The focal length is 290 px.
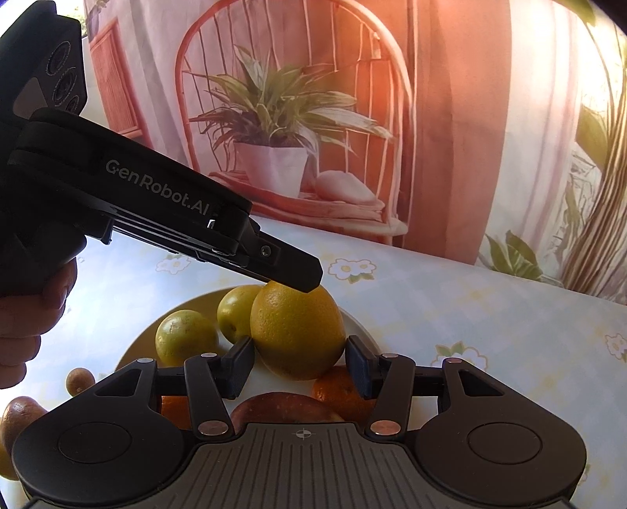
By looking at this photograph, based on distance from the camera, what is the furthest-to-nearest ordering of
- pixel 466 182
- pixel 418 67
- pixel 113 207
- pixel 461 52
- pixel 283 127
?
pixel 283 127
pixel 466 182
pixel 418 67
pixel 461 52
pixel 113 207

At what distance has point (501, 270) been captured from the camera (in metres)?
0.345

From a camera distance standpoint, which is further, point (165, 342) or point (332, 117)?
point (332, 117)

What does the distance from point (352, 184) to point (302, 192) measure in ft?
0.262

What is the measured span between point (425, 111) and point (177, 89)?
0.409 meters

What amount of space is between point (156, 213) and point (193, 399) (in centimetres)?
5.1

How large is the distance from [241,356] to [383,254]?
0.220m

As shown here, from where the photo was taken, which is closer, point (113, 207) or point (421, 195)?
point (113, 207)

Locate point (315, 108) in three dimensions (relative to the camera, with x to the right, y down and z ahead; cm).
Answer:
(1.9, -20.8, 33.0)

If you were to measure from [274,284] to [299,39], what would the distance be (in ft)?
1.039

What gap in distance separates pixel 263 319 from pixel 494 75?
32.3cm

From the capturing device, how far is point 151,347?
20.3cm

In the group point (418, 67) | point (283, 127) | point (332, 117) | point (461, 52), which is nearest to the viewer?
point (461, 52)

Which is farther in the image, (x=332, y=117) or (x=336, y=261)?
(x=332, y=117)

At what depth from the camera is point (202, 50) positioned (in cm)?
33.5

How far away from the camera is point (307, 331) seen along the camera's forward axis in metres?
0.127

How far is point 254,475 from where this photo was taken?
0.043m

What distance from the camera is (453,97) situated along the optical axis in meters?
0.245

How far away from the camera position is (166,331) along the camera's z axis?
186 mm

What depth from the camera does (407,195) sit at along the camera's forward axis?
35.5 cm

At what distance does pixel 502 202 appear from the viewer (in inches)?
11.53

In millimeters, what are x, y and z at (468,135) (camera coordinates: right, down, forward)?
(189, -155, 266)

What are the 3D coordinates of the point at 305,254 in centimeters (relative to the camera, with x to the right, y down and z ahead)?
(0.2, -0.8, 13.3)
